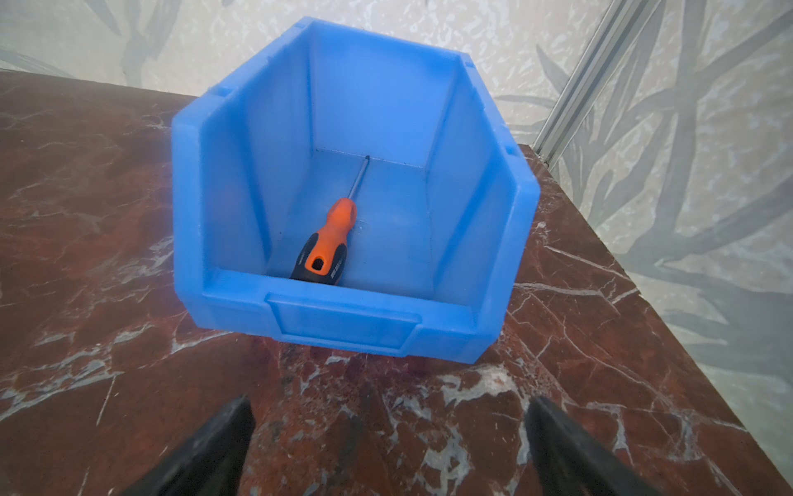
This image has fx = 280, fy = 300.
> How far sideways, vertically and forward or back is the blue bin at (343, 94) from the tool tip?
4.0 centimeters to the left, 9.2 centimeters up and 24.9 centimeters forward
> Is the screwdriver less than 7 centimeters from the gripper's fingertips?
No
